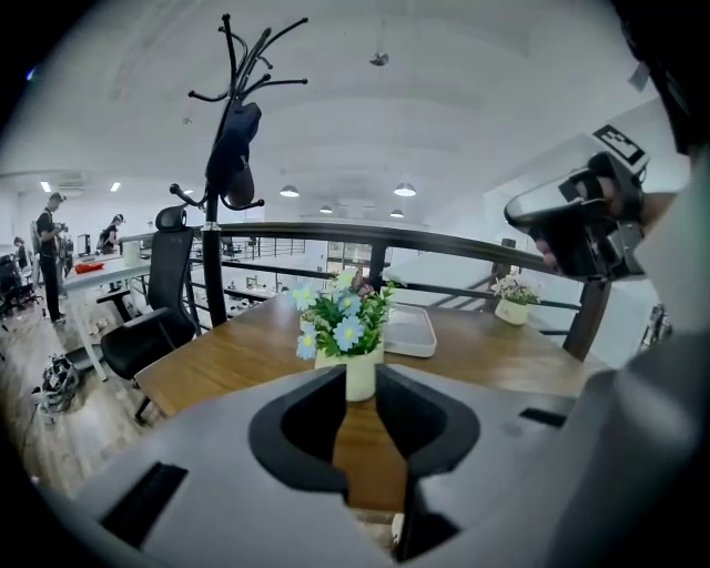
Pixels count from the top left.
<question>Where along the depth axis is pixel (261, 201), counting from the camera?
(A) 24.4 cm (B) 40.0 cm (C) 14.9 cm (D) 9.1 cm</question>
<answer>B</answer>
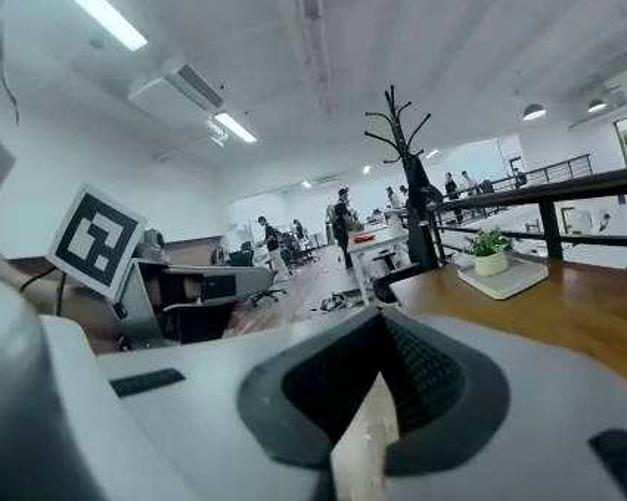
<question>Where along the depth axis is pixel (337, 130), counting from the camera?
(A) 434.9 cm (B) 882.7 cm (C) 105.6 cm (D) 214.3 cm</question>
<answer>A</answer>
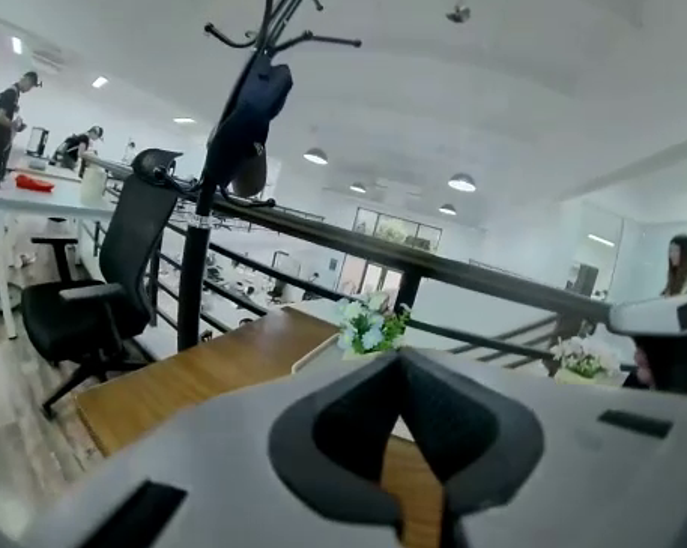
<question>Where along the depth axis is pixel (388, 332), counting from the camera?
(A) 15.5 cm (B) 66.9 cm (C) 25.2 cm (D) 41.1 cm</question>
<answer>D</answer>
